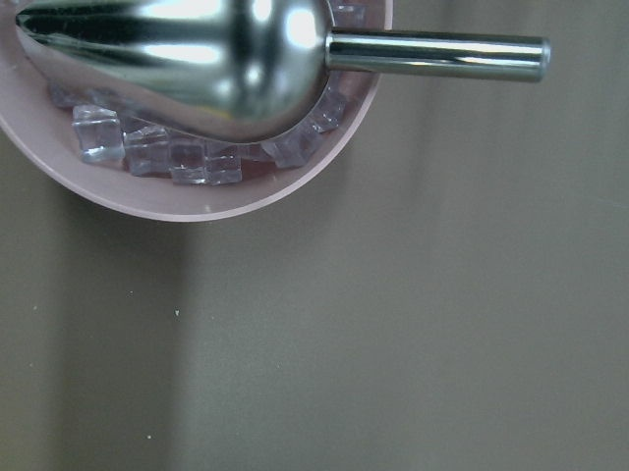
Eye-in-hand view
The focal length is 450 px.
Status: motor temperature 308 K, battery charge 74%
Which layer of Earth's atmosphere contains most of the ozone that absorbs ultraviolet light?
Most of that ozone is in the stratosphere.

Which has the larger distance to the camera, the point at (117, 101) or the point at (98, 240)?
The more distant is the point at (98, 240).

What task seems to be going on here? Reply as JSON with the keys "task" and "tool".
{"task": "scooping clear cubes", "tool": "metal scoop"}

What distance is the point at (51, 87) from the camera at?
That's 246 mm.

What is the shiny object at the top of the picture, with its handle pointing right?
A metal scoop

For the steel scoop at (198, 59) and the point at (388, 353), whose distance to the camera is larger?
Looks like the point at (388, 353).

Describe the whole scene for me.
A shiny metal scoop rests over a pale pink round container holding clear, ice-like cubes. The container is in the upper left, partly cut off by the edge of the photo. The rest of the view is a mostly bare, grey-brown surface with a few tiny specks on it.

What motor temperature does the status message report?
The motor temperature is reported as 308 K.

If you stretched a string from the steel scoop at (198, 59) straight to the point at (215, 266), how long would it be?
About 160 mm, straight-line.

